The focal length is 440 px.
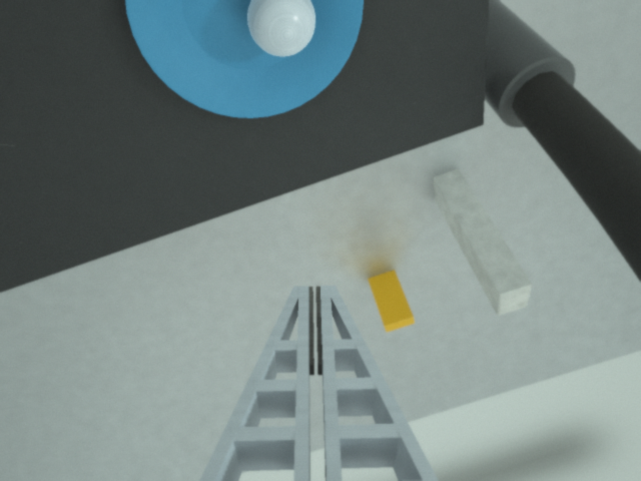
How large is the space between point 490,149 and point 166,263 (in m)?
1.418

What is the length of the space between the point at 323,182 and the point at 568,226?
4.741ft

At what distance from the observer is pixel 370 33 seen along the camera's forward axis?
432 millimetres

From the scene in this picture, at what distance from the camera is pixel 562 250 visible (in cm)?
251.3

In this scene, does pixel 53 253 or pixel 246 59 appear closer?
pixel 246 59

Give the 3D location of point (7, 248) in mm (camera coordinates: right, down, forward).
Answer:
(-378, 9, 536)

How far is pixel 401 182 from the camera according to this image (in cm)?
182.5

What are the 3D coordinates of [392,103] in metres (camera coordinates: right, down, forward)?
(0.080, -0.153, 0.498)

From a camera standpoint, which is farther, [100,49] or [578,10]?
[578,10]

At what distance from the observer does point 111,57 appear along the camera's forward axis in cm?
39.7

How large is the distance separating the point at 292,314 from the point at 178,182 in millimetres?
432

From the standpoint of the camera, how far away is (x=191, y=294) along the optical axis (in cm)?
208.7

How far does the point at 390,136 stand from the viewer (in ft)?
1.750

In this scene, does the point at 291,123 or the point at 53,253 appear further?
the point at 53,253

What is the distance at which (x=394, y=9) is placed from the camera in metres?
0.419

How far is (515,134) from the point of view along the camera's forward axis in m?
1.758

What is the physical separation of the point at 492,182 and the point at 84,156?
5.887ft
